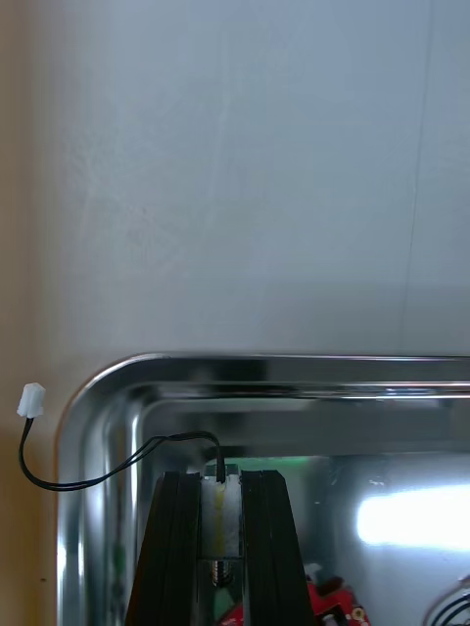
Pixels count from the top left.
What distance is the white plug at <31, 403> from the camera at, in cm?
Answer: Depth: 17 centimeters.
